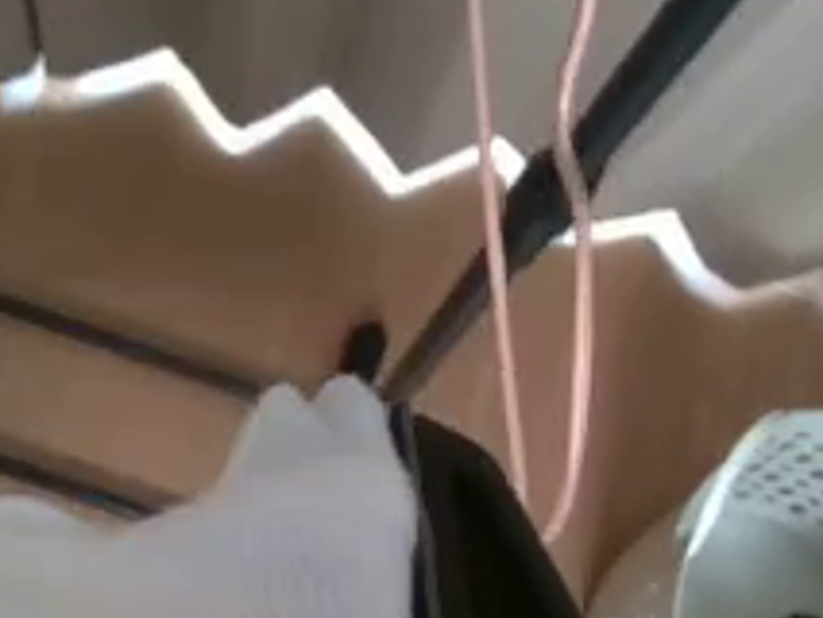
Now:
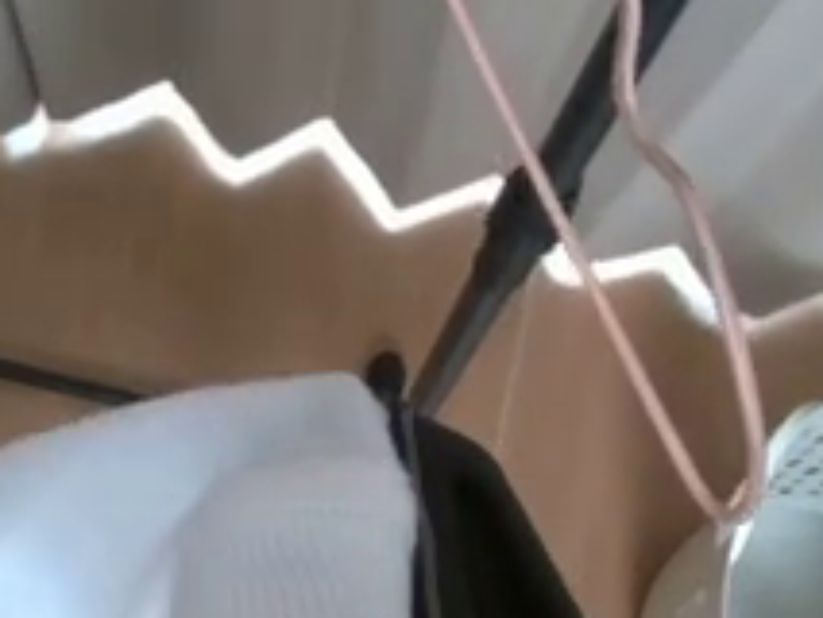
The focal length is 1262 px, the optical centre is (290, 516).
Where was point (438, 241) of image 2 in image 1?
[439, 208]
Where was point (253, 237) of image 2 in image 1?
[248, 204]
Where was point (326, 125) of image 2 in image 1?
[326, 94]
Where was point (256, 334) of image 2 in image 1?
[244, 288]
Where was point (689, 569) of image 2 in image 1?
[646, 559]
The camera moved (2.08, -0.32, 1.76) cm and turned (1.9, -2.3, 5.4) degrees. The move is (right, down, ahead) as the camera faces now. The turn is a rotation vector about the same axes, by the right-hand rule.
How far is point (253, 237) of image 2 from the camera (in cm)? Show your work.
Match in image 1: (248, 204)
Lens distortion: small
Corrected for the turn = (248, 204) rotated by (-1.9, 2.3, -5.4) degrees = (272, 251)
Parallax in x = 272 - 253 = 19 px
Pixels from centre = 272 - 290 = -18 px
Depth = (focal length * move right - pixels from centre * move ahead) / parallax = (1262 * 2.08 - (-18) * 1.76) / 19 = (2624.96 - (-31.68)) / 19 = 2656.64 / 19 = 139.8 cm
